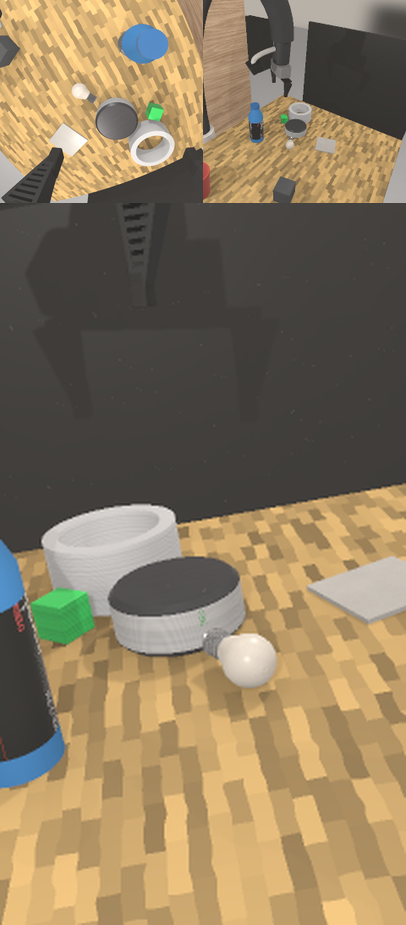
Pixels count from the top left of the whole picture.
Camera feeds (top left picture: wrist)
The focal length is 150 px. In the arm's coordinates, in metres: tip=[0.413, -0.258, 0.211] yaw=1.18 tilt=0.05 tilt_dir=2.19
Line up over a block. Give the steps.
Block: at (1, 51)
Spot straight below the gripper: (114, 82)
Gap right in the image ~ -0.213 m
Gap up in the image ~ 0.080 m
Image right, in the arm's axes = (cos(yaw), sin(yaw)) = (cos(1.18), sin(1.18)) = (0.381, 0.925)
Image up, in the arm's axes = (-sin(yaw), cos(yaw)) = (-0.925, 0.381)
Move = gap right * image right + gap up * image up = -0.213 * (0.381, 0.925) + 0.080 * (-0.925, 0.381) = (-0.155, -0.167) m
Target = tip + move = (0.413, -0.258) + (-0.155, -0.167) = (0.258, -0.425) m
Length of the move = sqrt((-0.155)**2 + (-0.167)**2) = 0.228 m
Lined up already (within 0.02 m)? 0.228 >= 0.02, so no
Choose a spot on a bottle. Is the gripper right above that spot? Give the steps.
Bottle: at (145, 43)
Spot straight below the gripper: (114, 82)
Gap right in the image ~ 0.022 m
Gap up in the image ~ 0.076 m
Image right, in the arm's axes = (cos(yaw), sin(yaw)) = (cos(1.18), sin(1.18)) = (0.381, 0.925)
Image up, in the arm's axes = (-sin(yaw), cos(yaw)) = (-0.925, 0.381)
Move = gap right * image right + gap up * image up = 0.022 * (0.381, 0.925) + 0.076 * (-0.925, 0.381) = (-0.062, 0.049) m
Target = tip + move = (0.413, -0.258) + (-0.062, 0.049) = (0.351, -0.209) m
Length of the move = sqrt((-0.062)**2 + 0.049**2) = 0.079 m
Lined up (within 0.02 m)? 0.079 >= 0.02, so no
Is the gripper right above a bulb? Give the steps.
Bulb: at (82, 93)
Spot straight below the gripper: (114, 82)
Gap right in the image ~ -0.060 m
Gap up in the image ~ -0.014 m
Image right, in the arm's axes = (cos(yaw), sin(yaw)) = (cos(1.18), sin(1.18)) = (0.381, 0.925)
Image up, in the arm's axes = (-sin(yaw), cos(yaw)) = (-0.925, 0.381)
Move = gap right * image right + gap up * image up = -0.060 * (0.381, 0.925) + (-0.014) * (-0.925, 0.381) = (-0.010, -0.061) m
Target = tip + move = (0.413, -0.258) + (-0.010, -0.061) = (0.403, -0.319) m
Length of the move = sqrt((-0.010)**2 + (-0.061)**2) = 0.062 m
Lined up (within 0.02 m)? 0.062 >= 0.02, so no
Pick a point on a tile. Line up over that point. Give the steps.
Tile: at (67, 139)
Spot straight below the gripper: (114, 82)
Gap right in the image ~ -0.109 m
Gap up in the image ~ -0.137 m
Image right, in the arm's axes = (cos(yaw), sin(yaw)) = (cos(1.18), sin(1.18)) = (0.381, 0.925)
Image up, in the arm's axes = (-sin(yaw), cos(yaw)) = (-0.925, 0.381)
Move = gap right * image right + gap up * image up = -0.109 * (0.381, 0.925) + (-0.137) * (-0.925, 0.381) = (0.085, -0.153) m
Target = tip + move = (0.413, -0.258) + (0.085, -0.153) = (0.498, -0.411) m
Length of the move = sqrt(0.085**2 + (-0.153)**2) = 0.175 m
Lined up already (within 0.02 m)? 0.175 >= 0.02, so no
